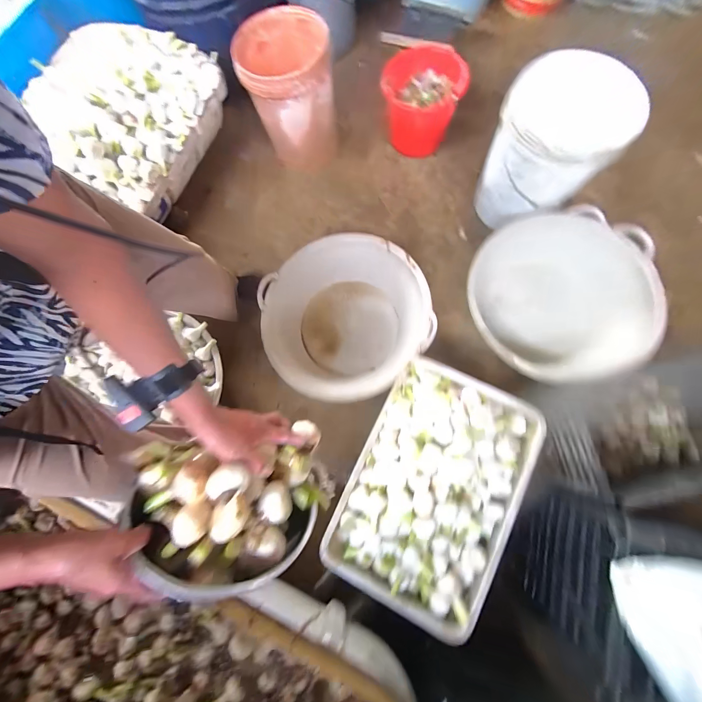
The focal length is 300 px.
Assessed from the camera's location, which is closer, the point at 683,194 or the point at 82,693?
the point at 82,693

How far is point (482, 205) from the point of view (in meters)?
1.053

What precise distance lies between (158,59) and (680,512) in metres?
2.073

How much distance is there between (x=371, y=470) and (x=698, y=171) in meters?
1.652

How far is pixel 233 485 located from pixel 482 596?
2.046 feet

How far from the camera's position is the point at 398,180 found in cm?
119.9

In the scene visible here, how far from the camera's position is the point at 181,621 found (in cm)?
73.1

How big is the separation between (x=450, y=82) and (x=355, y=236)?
0.666 m

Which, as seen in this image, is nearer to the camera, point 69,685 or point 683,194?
point 69,685

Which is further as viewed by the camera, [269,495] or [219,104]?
[219,104]

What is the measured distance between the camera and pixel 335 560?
0.689 m

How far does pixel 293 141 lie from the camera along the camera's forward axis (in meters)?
1.165

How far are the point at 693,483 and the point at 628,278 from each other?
552 millimetres

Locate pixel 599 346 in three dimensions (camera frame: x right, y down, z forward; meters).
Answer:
(0.762, -0.013, 0.929)

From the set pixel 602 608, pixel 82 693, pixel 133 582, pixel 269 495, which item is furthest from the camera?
pixel 82 693

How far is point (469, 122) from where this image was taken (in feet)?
3.858

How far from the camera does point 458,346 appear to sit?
1091 mm

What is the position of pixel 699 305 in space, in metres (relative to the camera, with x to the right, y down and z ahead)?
(1.322, -0.172, 1.147)

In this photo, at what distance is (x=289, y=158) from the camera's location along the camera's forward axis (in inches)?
49.62

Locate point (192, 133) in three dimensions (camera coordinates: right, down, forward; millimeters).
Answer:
(-559, -769, 1069)

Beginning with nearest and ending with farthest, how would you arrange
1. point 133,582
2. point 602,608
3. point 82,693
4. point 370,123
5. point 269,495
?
point 133,582
point 269,495
point 602,608
point 82,693
point 370,123

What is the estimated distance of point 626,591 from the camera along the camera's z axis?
507mm

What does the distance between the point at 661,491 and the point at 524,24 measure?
75.20 inches
